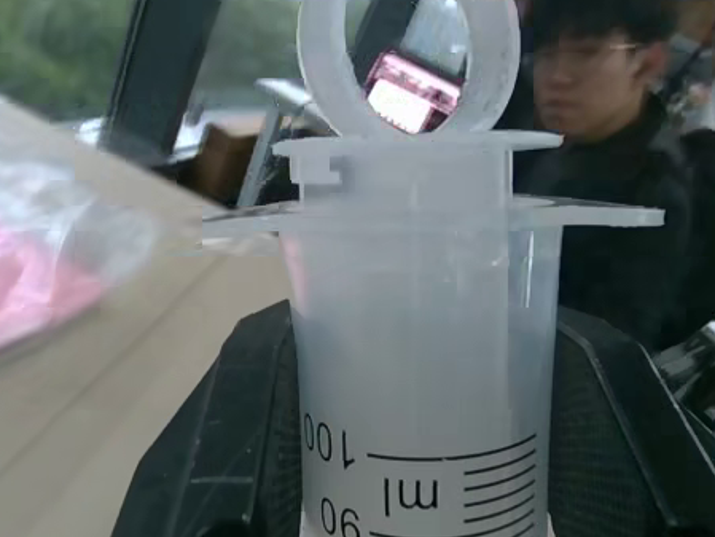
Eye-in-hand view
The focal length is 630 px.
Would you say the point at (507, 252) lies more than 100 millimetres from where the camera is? No.
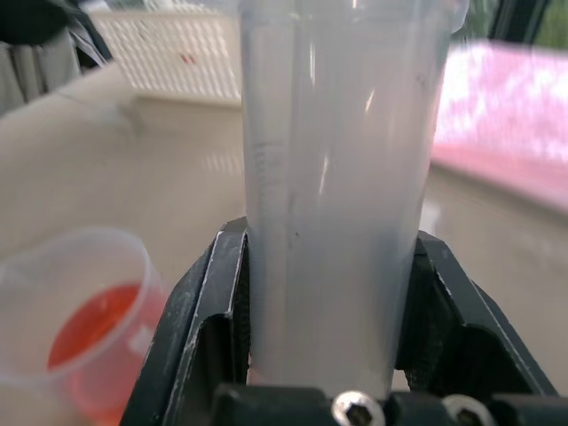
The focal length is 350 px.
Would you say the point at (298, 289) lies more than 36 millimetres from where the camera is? Yes.
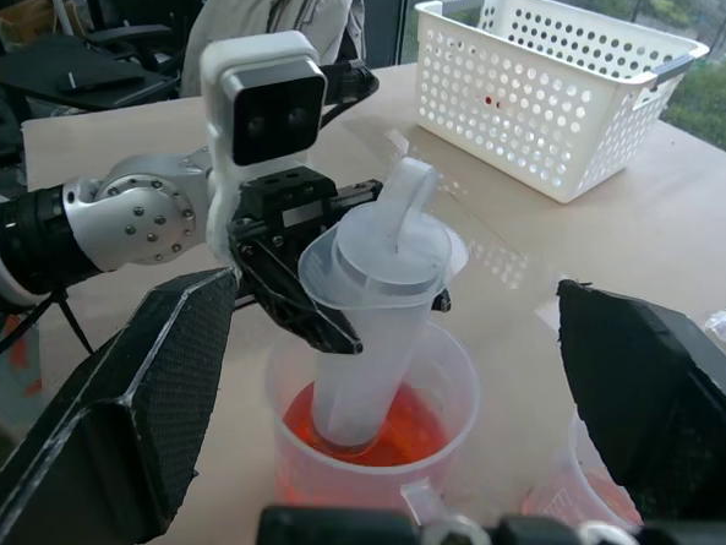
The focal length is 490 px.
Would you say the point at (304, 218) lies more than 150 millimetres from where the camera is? Yes.
